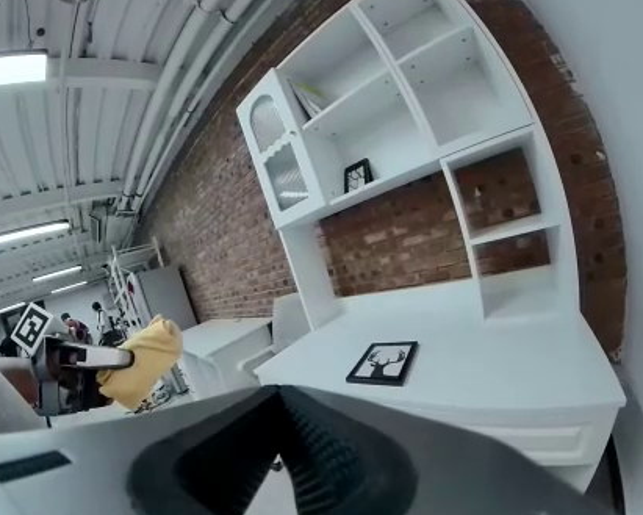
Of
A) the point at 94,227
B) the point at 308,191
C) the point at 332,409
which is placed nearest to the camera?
the point at 332,409

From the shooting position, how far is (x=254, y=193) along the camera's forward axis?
1549 mm

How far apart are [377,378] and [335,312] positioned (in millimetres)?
667

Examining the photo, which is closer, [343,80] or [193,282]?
[343,80]

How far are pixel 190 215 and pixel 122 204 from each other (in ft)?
4.384

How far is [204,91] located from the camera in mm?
1468

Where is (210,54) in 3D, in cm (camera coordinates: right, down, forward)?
(-65.7, -132.9, 114.0)

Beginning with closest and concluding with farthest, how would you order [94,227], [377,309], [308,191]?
[308,191]
[377,309]
[94,227]

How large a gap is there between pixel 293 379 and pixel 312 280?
0.548m

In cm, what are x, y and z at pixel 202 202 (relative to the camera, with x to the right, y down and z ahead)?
(-107.5, -51.5, 195.2)

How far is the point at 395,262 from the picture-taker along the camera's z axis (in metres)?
1.113

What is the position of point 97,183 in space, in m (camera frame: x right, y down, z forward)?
(-2.886, -1.025, 2.199)

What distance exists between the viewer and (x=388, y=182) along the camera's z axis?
79.4cm

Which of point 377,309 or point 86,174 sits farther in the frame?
point 86,174

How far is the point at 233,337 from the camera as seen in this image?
143.7 centimetres

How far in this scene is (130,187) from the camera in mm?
2141

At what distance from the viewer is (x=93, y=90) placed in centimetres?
112.5

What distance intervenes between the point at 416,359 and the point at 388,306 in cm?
48.5

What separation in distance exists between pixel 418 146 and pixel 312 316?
2.811 feet

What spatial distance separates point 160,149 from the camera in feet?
6.059

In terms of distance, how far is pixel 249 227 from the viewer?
164.7 cm

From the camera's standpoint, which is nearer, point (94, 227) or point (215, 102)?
point (215, 102)

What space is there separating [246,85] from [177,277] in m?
2.149
